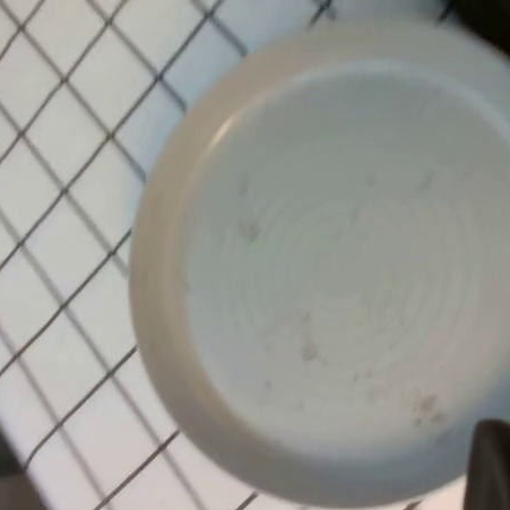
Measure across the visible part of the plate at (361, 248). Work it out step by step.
Actual size ≈ 21.9 cm
Opposite edges: (337, 22), (381, 504)
Size in the image = √((381 - 337)² + (504 - 22)²) = 484 px
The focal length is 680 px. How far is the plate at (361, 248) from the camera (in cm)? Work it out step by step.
Depth = focal length · actual size / size in the image = 680 · 21.9 / 484 = 30.8 cm
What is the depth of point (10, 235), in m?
0.42
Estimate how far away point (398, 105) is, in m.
0.32
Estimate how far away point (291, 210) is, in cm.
34.0
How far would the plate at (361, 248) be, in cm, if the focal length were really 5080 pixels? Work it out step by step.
Depth = focal length · actual size / size in the image = 5080 · 21.9 / 484 = 229.9 cm
